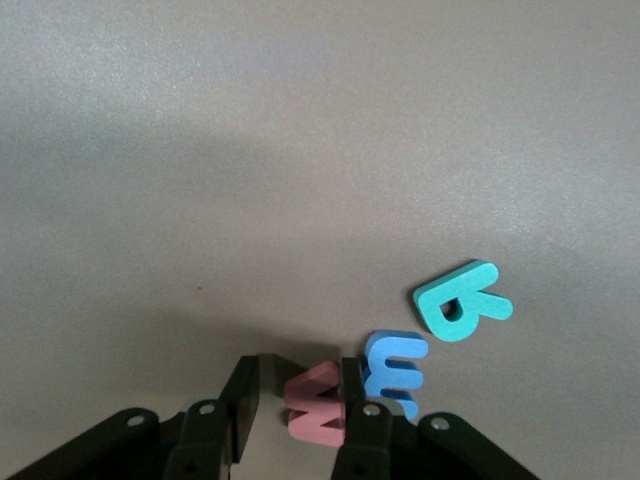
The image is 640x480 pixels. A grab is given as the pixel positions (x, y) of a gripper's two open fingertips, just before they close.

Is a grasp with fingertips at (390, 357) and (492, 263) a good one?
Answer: No

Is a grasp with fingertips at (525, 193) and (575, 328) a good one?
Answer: No

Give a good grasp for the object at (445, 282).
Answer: [[437, 249], [480, 351]]

